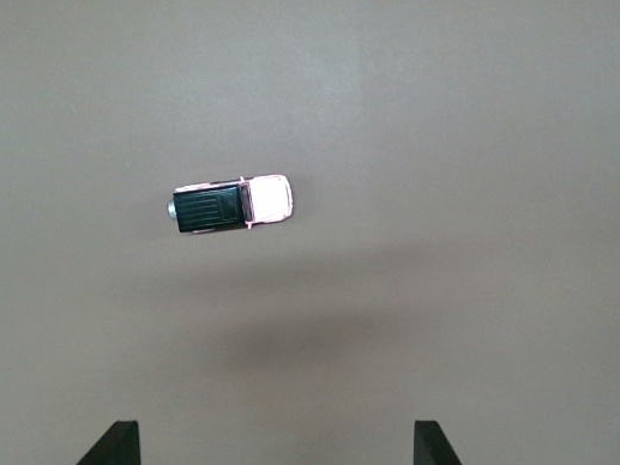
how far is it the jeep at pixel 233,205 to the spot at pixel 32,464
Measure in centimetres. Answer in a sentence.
The jeep at pixel 233,205 and the spot at pixel 32,464 are 43.5 cm apart.

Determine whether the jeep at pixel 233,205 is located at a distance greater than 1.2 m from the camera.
no

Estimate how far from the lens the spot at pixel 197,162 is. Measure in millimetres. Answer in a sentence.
The spot at pixel 197,162 is at a depth of 528 mm.

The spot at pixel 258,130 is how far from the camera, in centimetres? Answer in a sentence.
In this image, the depth of the spot at pixel 258,130 is roughly 52.4 cm.

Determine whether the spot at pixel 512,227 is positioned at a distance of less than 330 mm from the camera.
no

